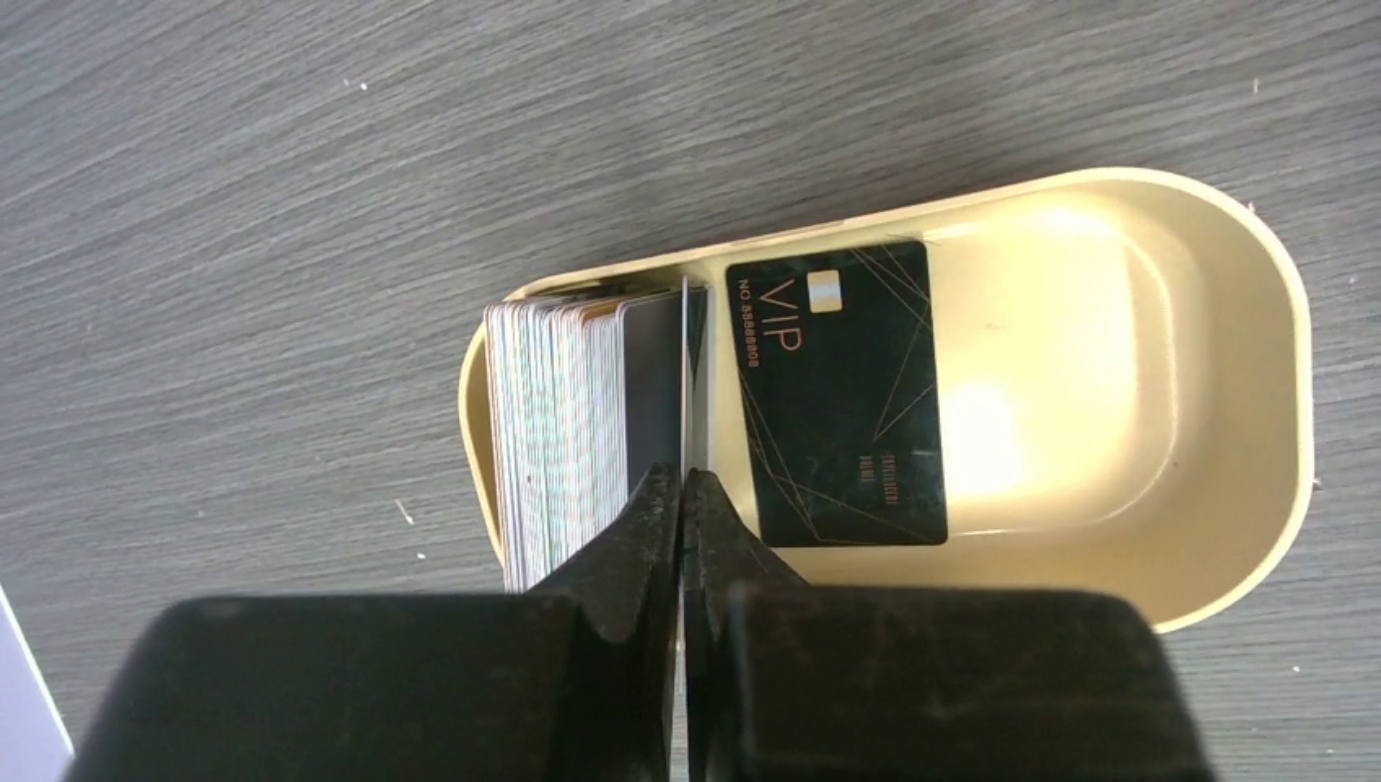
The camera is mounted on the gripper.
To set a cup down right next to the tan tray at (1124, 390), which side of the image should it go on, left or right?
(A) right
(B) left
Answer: A
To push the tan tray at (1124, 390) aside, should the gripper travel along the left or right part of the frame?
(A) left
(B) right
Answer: B
